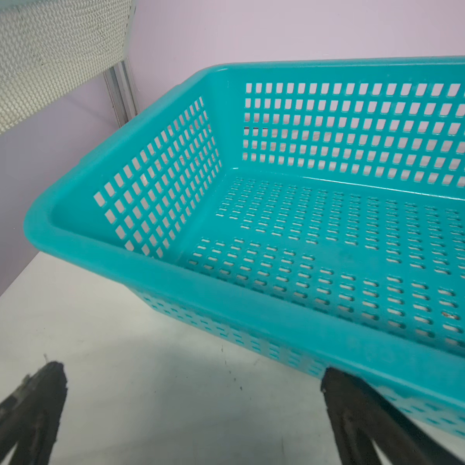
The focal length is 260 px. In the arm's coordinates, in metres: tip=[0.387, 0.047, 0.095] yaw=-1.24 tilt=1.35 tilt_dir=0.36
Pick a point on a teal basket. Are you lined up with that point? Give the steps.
Teal basket: at (334, 210)
Spot straight below the gripper: (217, 441)
Offset right in the image ~ 0.126 m
Offset up in the image ~ 0.166 m
Image right, in the arm's axes = (cos(yaw), sin(yaw)) = (cos(-1.24), sin(-1.24)) = (0.325, -0.946)
Image up, in the arm's axes = (-sin(yaw), cos(yaw)) = (0.946, 0.325)
Move = offset right * image right + offset up * image up = 0.126 * (0.325, -0.946) + 0.166 * (0.946, 0.325) = (0.198, -0.065) m
Target = tip + move = (0.387, 0.047) + (0.198, -0.065) = (0.585, -0.018) m
Length of the move = sqrt(0.198**2 + (-0.065)**2) = 0.208 m
Lined up (within 0.02 m)? 0.208 >= 0.02, so no
